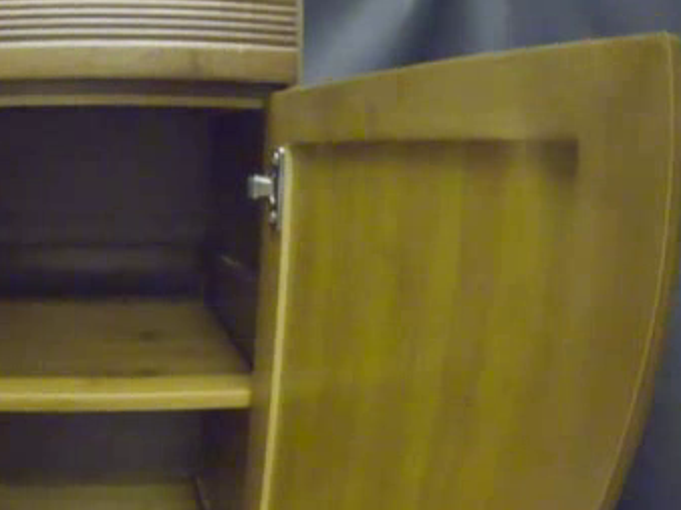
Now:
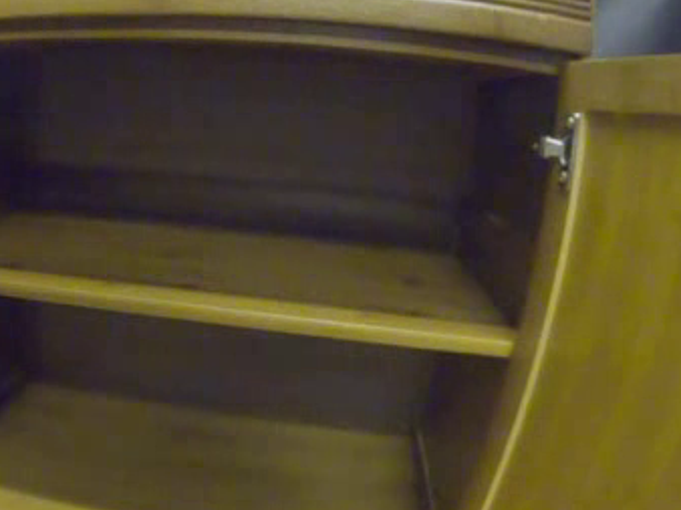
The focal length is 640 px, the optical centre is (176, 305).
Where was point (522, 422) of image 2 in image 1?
[272, 468]
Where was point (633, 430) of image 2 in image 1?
[382, 473]
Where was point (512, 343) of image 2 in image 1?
[249, 391]
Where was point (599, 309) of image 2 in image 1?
[327, 350]
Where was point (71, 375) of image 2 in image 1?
out of view
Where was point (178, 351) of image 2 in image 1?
out of view
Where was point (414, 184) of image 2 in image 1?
[147, 229]
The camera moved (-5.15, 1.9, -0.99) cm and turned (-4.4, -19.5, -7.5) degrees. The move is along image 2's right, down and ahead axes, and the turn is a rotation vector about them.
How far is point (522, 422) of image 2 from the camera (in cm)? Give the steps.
Same point in image 1: (272, 468)
Lens distortion: too large to triangulate
Depth by eye ≈ 40.4 cm
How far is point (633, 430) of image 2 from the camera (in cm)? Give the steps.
Same point in image 1: (382, 473)
Lens distortion: too large to triangulate
Depth by eye ≈ 26.5 cm
